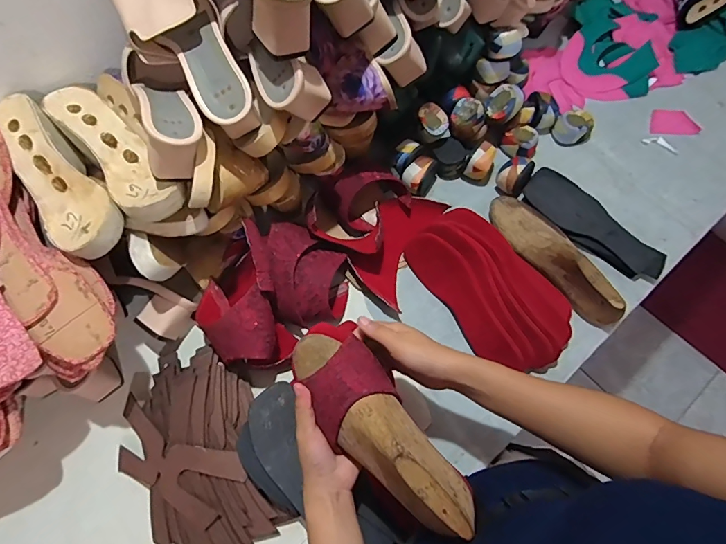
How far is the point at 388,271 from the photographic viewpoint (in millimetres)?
635

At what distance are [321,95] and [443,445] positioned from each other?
45.4cm

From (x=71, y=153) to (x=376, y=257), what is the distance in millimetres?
417

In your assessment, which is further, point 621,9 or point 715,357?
point 715,357

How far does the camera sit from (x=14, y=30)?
0.47 meters

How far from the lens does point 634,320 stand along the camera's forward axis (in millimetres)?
1330

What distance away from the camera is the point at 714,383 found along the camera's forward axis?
1343 mm

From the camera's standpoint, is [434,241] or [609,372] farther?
[609,372]

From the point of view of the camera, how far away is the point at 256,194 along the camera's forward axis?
0.57m

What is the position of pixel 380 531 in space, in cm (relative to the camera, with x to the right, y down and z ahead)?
(2.1, 30.9, 50.2)

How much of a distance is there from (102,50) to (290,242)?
336 millimetres

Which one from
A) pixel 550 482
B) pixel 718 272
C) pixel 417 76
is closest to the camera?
pixel 550 482

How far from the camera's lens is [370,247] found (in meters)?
0.60

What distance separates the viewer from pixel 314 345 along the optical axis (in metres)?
0.43

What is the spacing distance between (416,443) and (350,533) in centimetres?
10.8

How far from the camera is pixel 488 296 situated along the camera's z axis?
0.57 meters

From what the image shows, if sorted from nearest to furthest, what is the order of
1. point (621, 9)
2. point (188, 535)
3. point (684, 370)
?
point (188, 535) → point (621, 9) → point (684, 370)

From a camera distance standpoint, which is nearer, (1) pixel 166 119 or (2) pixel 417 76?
(1) pixel 166 119

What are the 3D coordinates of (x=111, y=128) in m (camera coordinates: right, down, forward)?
(-0.311, -0.177, 0.519)

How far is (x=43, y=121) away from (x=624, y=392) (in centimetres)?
156.5

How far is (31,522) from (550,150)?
3.027 feet

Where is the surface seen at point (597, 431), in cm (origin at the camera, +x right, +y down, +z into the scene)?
(21.1, 14.4, 37.9)

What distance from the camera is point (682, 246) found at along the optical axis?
0.64m
